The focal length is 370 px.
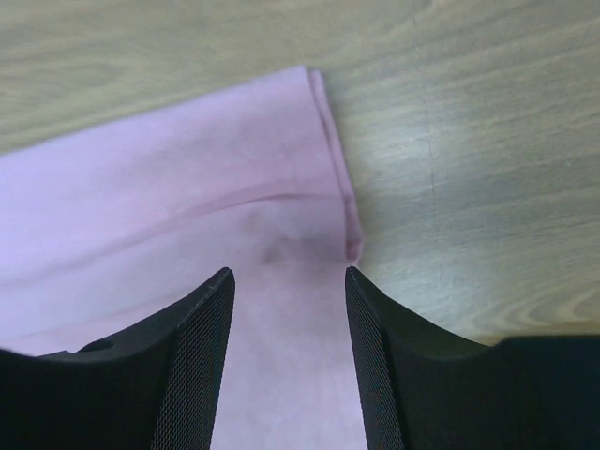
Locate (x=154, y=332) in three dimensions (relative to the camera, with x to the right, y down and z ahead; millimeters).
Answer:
(-34, 24, 85)

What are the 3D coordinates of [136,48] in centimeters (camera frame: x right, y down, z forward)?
(-8.3, -8.9, 18.1)

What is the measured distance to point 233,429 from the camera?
0.704 feet

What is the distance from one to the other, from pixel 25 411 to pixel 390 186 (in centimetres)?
16.5

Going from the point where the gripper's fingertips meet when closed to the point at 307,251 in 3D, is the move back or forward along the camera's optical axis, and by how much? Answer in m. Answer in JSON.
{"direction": "forward", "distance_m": 0.044}

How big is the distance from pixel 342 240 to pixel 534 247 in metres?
0.10

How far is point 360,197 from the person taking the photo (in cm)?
18.6

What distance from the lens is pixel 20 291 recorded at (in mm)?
210

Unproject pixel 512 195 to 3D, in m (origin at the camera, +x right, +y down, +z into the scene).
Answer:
(0.103, -0.015, 0.180)

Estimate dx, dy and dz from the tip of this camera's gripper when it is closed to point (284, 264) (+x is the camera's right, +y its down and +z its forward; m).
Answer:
(-0.003, 0.000, 0.046)

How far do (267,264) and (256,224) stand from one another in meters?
0.02

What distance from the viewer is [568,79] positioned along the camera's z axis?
16.8 centimetres

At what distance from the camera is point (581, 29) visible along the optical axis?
6.47 inches

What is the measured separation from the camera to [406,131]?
0.18 meters

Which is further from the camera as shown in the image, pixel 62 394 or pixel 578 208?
pixel 578 208

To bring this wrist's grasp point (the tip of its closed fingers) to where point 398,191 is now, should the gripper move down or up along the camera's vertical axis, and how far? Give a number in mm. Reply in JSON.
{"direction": "up", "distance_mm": 37}

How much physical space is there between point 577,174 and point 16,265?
30.1cm

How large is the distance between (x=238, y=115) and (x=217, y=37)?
0.125ft

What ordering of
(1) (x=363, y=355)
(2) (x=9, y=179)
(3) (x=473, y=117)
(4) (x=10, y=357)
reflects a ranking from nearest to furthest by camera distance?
(4) (x=10, y=357), (1) (x=363, y=355), (3) (x=473, y=117), (2) (x=9, y=179)

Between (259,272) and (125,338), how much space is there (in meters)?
0.12

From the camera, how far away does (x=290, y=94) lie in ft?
0.59

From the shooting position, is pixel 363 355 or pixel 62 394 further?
pixel 363 355

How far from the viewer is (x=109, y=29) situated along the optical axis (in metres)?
0.18

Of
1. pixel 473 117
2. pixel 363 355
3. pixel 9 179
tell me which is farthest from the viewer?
pixel 9 179

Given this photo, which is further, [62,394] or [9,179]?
[9,179]

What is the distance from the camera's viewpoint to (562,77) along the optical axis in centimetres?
16.8

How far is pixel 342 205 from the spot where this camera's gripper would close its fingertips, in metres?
0.06
